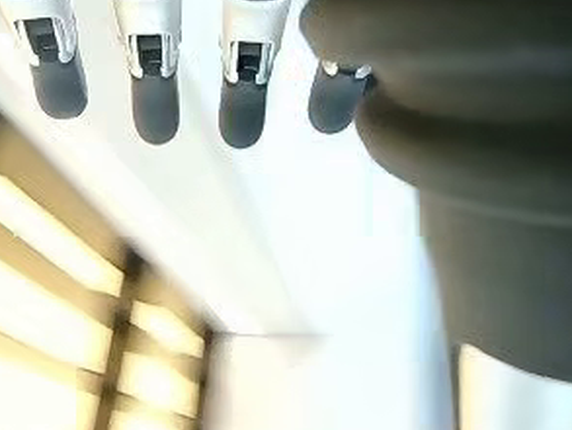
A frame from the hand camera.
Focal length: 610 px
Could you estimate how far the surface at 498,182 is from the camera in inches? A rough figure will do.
3 in.
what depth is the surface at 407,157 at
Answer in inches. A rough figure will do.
3 in.
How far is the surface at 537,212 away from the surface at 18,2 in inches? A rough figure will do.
4 in.
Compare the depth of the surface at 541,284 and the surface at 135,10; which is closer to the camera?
The surface at 541,284.
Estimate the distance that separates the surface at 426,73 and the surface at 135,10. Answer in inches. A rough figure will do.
4 in.
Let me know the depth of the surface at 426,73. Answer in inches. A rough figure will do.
3 in.
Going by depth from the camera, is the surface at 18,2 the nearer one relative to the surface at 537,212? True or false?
False.
